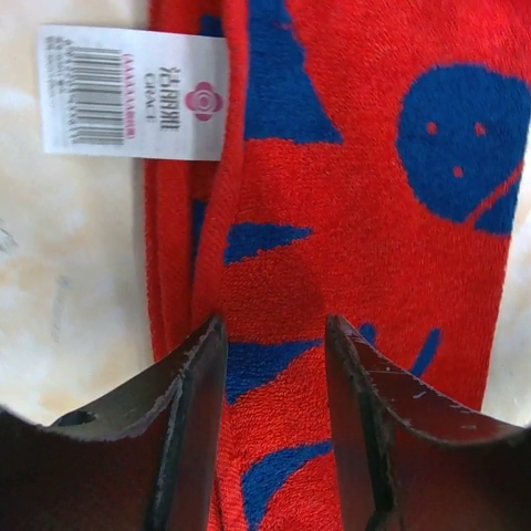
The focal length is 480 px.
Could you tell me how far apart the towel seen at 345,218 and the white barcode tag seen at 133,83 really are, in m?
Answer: 0.072 meters.
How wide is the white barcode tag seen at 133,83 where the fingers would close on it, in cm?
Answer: 3.2 centimeters.
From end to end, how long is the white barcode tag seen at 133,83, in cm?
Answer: 4.6 centimeters.
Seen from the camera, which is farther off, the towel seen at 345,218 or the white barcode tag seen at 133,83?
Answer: The towel.
